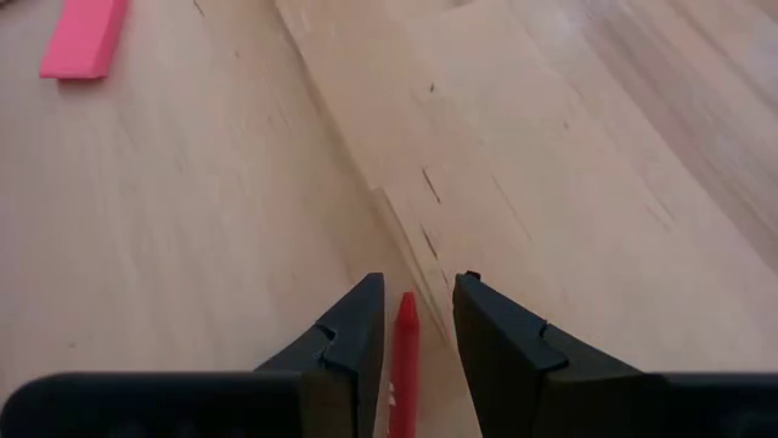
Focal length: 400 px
**Question:** For a student exercise: find the displacement, in the gripper frame, from the fingertips to the red crayon.
**Answer:** left by 0.2 inches, down by 0.9 inches, forward by 0.1 inches

**Question:** my fingertips and the pink eraser, less than 2.7 inches apart?
**Answer:** no

